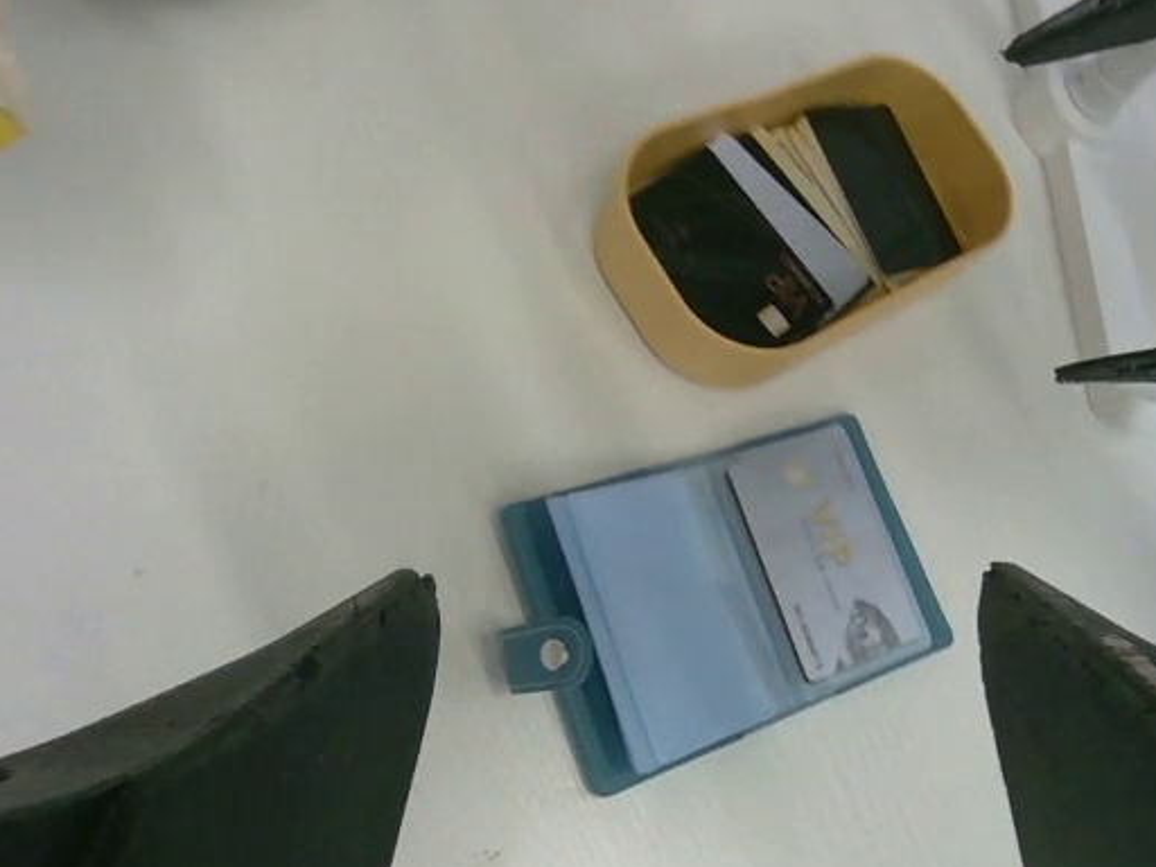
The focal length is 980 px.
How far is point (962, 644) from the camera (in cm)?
40.1
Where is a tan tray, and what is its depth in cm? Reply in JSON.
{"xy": [705, 357], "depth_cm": 36.2}
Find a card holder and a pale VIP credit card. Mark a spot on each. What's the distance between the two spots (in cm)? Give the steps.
Card holder: pixel (678, 610), depth ≈ 34.5 cm
Pale VIP credit card: pixel (832, 565), depth ≈ 37.3 cm
Difference in the image plane ≈ 5.9 cm
Depth difference = 37.3 − 34.5 = 2.8 cm
Total distance = √(difference in the image plane² + depth difference²) = √(5.9² + 2.8²) = 6.5 cm
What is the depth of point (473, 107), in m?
0.390
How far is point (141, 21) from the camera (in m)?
0.346
